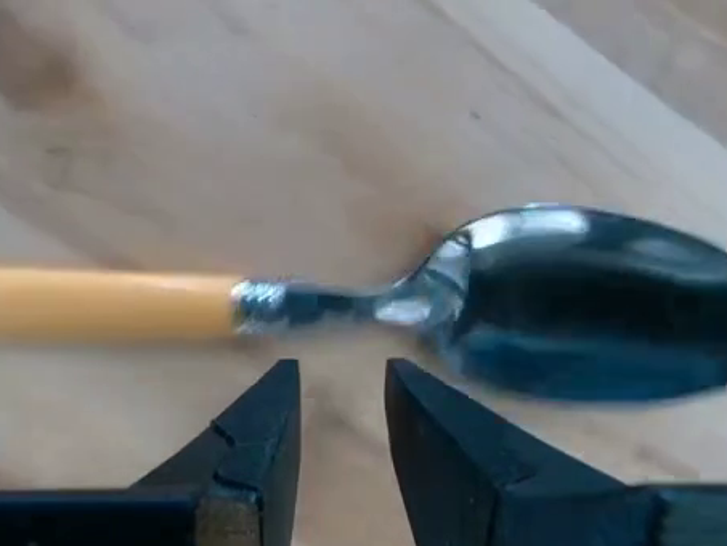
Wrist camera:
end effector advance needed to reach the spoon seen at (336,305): 1 centimeter
